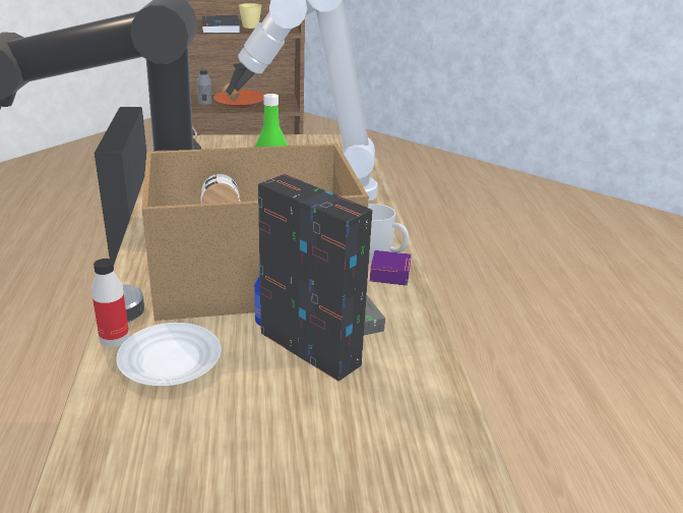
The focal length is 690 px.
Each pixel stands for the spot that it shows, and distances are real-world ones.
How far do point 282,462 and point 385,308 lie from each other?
1.377 feet

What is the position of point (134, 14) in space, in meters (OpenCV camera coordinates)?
(-0.390, -0.455, 1.279)

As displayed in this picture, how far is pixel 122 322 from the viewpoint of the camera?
3.707 ft

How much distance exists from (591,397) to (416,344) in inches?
48.91

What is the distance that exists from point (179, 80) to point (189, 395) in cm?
62.6

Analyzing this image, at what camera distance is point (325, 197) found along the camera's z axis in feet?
3.331

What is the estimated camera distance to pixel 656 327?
255.7 centimetres

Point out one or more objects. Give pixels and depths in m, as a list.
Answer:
- box (390, 268): 1.341 m
- plate (168, 353): 1.125 m
- bottle (109, 304): 1.099 m

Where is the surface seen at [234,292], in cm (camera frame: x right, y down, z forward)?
(-19.2, 6.5, 121.7)

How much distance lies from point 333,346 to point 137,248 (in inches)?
22.76

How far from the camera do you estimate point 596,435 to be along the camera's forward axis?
205.2 cm

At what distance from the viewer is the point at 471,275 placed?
2.824 m

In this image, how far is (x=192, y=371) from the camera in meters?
1.082

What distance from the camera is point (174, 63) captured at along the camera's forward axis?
130.2cm

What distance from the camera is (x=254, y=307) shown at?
1242 mm

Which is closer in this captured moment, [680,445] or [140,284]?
[140,284]

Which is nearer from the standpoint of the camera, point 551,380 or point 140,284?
point 140,284
